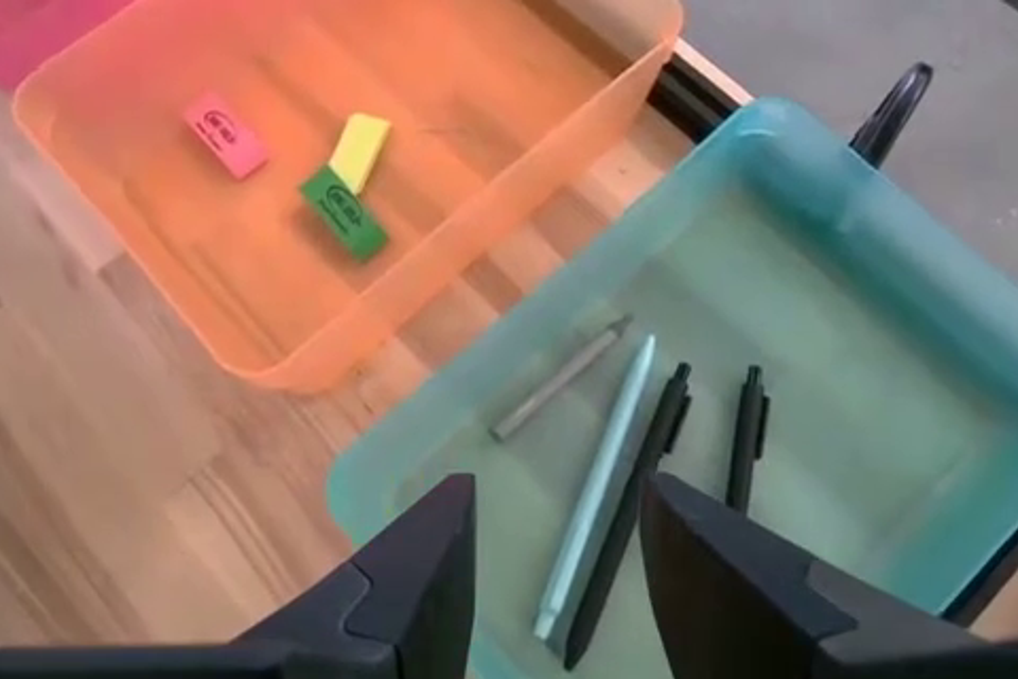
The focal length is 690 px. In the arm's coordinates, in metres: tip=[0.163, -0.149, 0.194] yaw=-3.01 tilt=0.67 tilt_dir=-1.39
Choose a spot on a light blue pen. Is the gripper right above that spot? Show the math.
Light blue pen: pixel (584, 537)
Where the gripper would land: (542, 569)
Gap right in the picture ~ 0.019 m
Gap up in the picture ~ 0.014 m
Picture right, in the arm's axes = (cos(yaw), sin(yaw)) = (cos(-3.01), sin(-3.01)) = (-0.991, -0.131)
Picture up, in the arm's axes = (-sin(yaw), cos(yaw)) = (0.131, -0.991)
Move = gap right * picture right + gap up * picture up = 0.019 * (-0.991, -0.131) + 0.014 * (0.131, -0.991) = (-0.017, -0.016) m
Target = tip + move = (0.163, -0.149) + (-0.017, -0.016) = (0.146, -0.165) m
Distance to move = sqrt((-0.017)**2 + (-0.016)**2) = 0.023 m
Lined up (within 0.02 m)? 0.023 >= 0.02, so no
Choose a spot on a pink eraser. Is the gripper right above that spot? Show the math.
Pink eraser: pixel (213, 119)
Where the gripper would land: (542, 569)
Gap right in the picture ~ -0.172 m
Gap up in the picture ~ 0.228 m
Picture right, in the arm's axes = (cos(yaw), sin(yaw)) = (cos(-3.01), sin(-3.01)) = (-0.991, -0.131)
Picture up, in the arm's axes = (-sin(yaw), cos(yaw)) = (0.131, -0.991)
Move = gap right * picture right + gap up * picture up = -0.172 * (-0.991, -0.131) + 0.228 * (0.131, -0.991) = (0.200, -0.203) m
Target = tip + move = (0.163, -0.149) + (0.200, -0.203) = (0.363, -0.352) m
Distance to move = sqrt(0.200**2 + (-0.203)**2) = 0.285 m
Lined up (within 0.02 m)? 0.285 >= 0.02, so no
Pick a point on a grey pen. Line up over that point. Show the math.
Grey pen: pixel (611, 332)
Where the gripper would land: (542, 569)
Gap right in the picture ~ 0.035 m
Gap up in the picture ~ 0.110 m
Picture right, in the arm's axes = (cos(yaw), sin(yaw)) = (cos(-3.01), sin(-3.01)) = (-0.991, -0.131)
Picture up, in the arm's axes = (-sin(yaw), cos(yaw)) = (0.131, -0.991)
Move = gap right * picture right + gap up * picture up = 0.035 * (-0.991, -0.131) + 0.110 * (0.131, -0.991) = (-0.020, -0.114) m
Target = tip + move = (0.163, -0.149) + (-0.020, -0.114) = (0.143, -0.263) m
Distance to move = sqrt((-0.020)**2 + (-0.114)**2) = 0.116 m
Lined up to begin with (within 0.02 m)? 0.116 >= 0.02, so no
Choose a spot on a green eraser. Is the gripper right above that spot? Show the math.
Green eraser: pixel (329, 198)
Where the gripper would land: (542, 569)
Gap right in the picture ~ -0.104 m
Gap up in the picture ~ 0.177 m
Picture right, in the arm's axes = (cos(yaw), sin(yaw)) = (cos(-3.01), sin(-3.01)) = (-0.991, -0.131)
Picture up, in the arm's axes = (-sin(yaw), cos(yaw)) = (0.131, -0.991)
Move = gap right * picture right + gap up * picture up = -0.104 * (-0.991, -0.131) + 0.177 * (0.131, -0.991) = (0.126, -0.162) m
Target = tip + move = (0.163, -0.149) + (0.126, -0.162) = (0.289, -0.311) m
Distance to move = sqrt(0.126**2 + (-0.162)**2) = 0.205 m
Lined up (within 0.02 m)? 0.205 >= 0.02, so no
